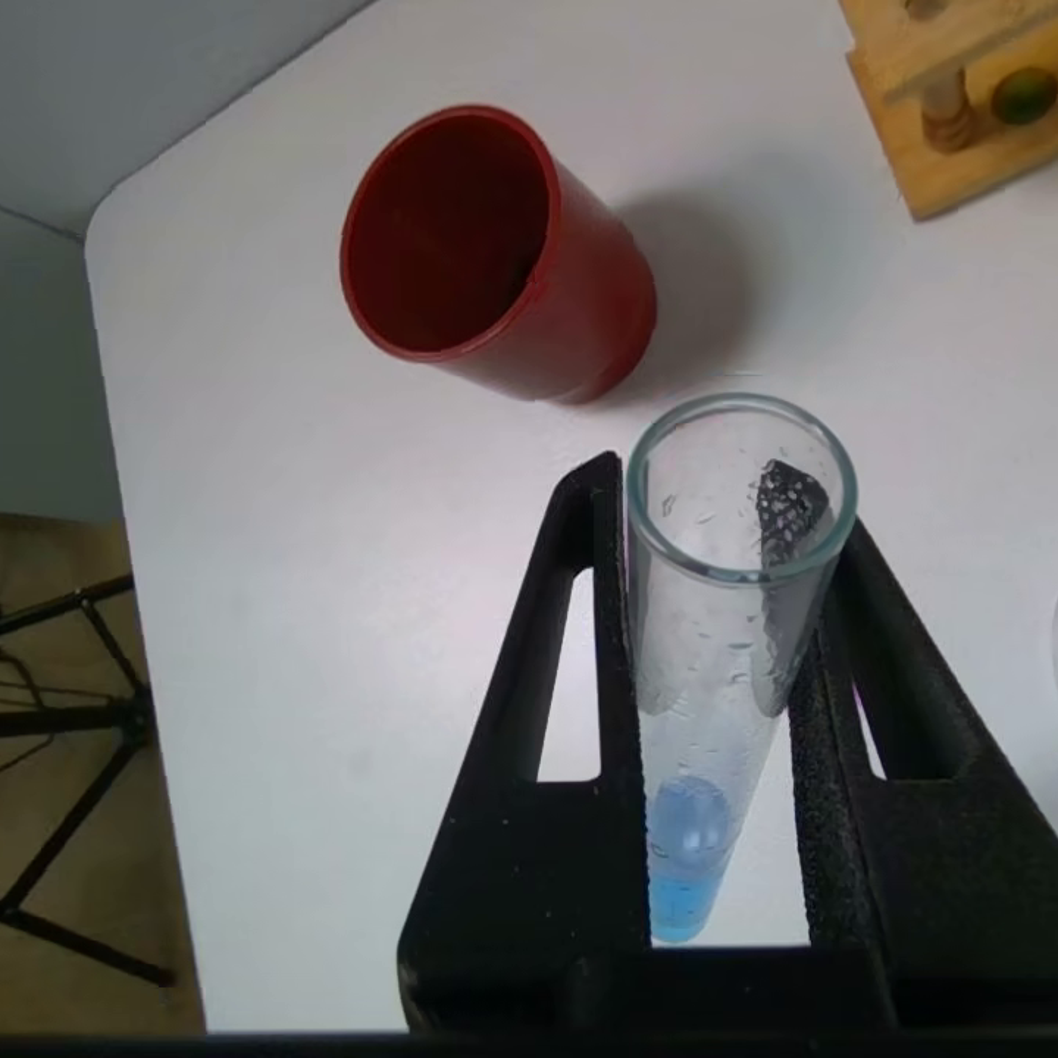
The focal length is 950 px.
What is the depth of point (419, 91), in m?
0.43
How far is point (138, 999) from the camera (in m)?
1.53
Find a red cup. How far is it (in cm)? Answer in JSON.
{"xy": [494, 269], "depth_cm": 37.2}
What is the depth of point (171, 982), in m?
1.47
